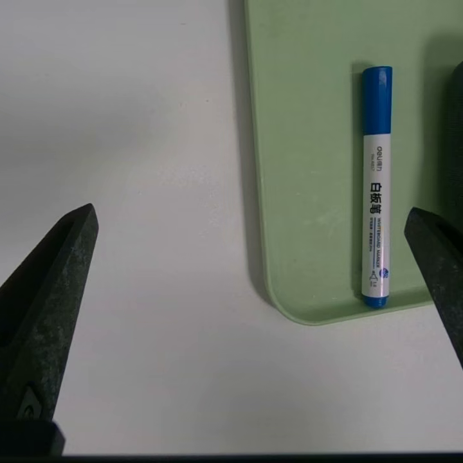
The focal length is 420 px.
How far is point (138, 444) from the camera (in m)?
0.26
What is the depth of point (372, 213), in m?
0.25
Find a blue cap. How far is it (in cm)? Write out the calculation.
Location: (377, 81)
Endpoints: (377, 66), (377, 134)
Span in pixels = 134 − 66 = 68 px
Real span ≈ 3.8 cm
Depth = focal length × real span / span in pixels = 420 × 3.8 / 68 = 23.5 cm
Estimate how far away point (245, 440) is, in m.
0.27
